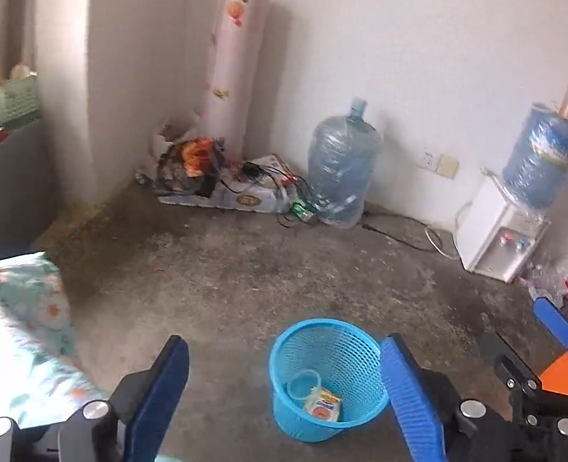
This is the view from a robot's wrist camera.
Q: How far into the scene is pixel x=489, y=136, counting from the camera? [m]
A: About 1.281 m.
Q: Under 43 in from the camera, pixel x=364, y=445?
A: Yes.
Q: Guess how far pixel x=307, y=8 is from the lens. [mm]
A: About 1192 mm.
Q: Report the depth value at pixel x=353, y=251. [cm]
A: About 130.7 cm.
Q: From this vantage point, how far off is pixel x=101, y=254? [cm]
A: About 105.2 cm.
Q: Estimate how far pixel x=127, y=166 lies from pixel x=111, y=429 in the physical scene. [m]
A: About 1.427 m.
